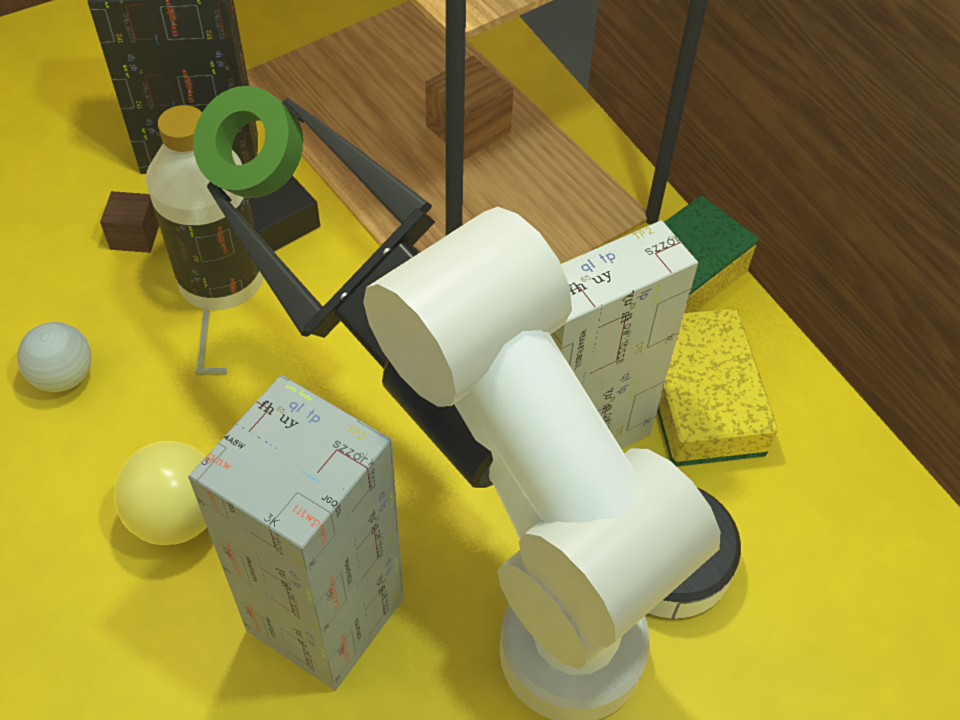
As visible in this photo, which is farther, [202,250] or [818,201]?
[818,201]

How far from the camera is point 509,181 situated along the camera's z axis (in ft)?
3.103

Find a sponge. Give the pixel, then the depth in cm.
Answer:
(714, 393), 79.4 cm

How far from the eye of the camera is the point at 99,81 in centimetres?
101.0

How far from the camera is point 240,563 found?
2.035 ft

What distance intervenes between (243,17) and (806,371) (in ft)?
1.976

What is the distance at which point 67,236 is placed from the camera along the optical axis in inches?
35.73

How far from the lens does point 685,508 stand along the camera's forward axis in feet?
1.832

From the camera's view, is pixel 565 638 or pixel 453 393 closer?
pixel 453 393

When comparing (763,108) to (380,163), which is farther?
(763,108)

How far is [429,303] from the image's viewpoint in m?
0.516

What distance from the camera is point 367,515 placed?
60.0 cm

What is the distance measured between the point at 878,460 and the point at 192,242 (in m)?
0.505

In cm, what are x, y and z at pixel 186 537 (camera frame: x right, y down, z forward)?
(-18.6, 11.3, 73.0)

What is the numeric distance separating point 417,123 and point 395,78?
60mm

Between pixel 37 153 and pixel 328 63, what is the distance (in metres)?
0.259

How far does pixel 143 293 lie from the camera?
877 millimetres

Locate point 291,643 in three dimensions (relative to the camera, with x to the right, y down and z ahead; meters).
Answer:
(-0.112, 0.168, 0.682)

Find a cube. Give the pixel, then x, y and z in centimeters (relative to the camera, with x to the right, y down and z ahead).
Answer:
[479,106], at (0.0, -20.3, 92.3)
